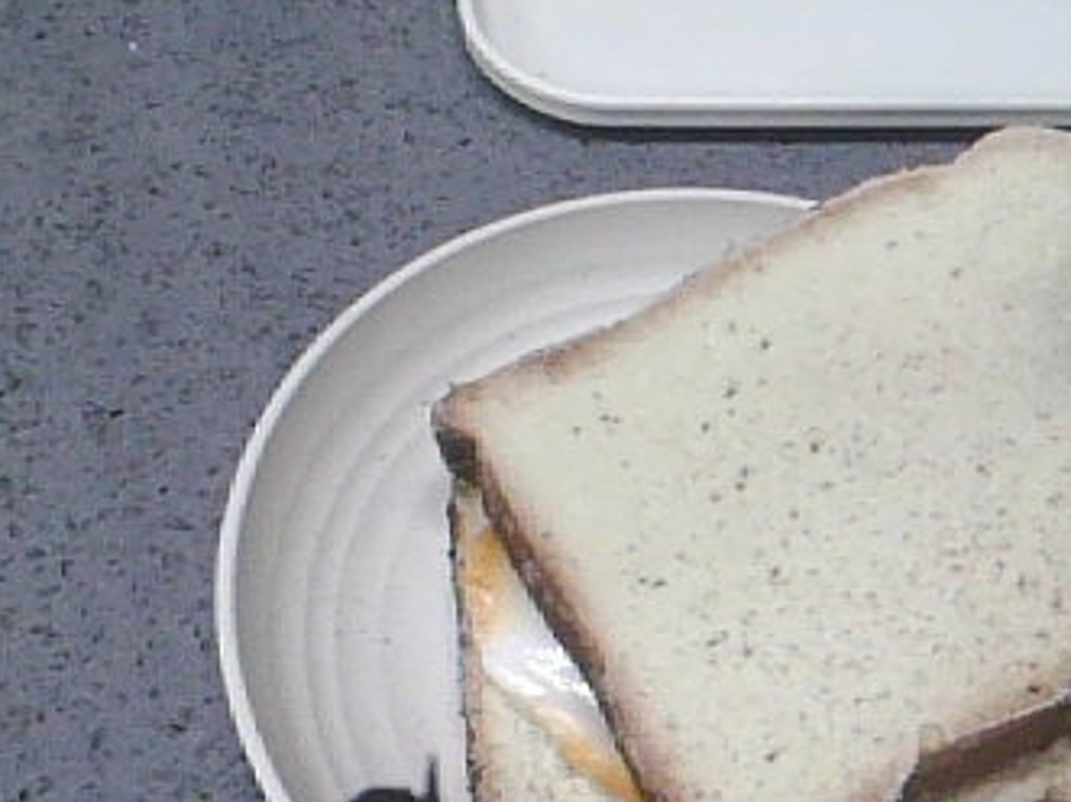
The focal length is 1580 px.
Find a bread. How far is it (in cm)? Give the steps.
Position in the image: (852, 531)
Endpoints: (779, 235), (1063, 736)
Apparent size = sqrt((1063 - 779)**2 + (736 - 235)**2) = 576 px
Real size ~ 10.7 cm
Distance = focal length * real size / apparent size = 1580 * 10.7 / 576 = 29.4 cm
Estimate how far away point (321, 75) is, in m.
0.389
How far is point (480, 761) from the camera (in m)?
0.276
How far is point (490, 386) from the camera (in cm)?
28.4
